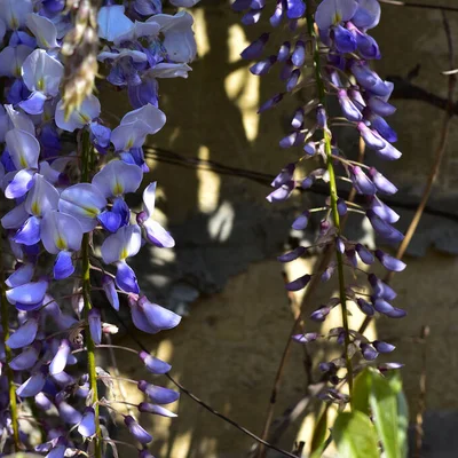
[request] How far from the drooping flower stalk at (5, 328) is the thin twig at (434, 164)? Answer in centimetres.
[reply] 26.2
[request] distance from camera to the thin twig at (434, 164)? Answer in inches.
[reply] 30.9
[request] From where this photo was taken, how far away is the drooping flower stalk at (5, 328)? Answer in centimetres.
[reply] 70.2
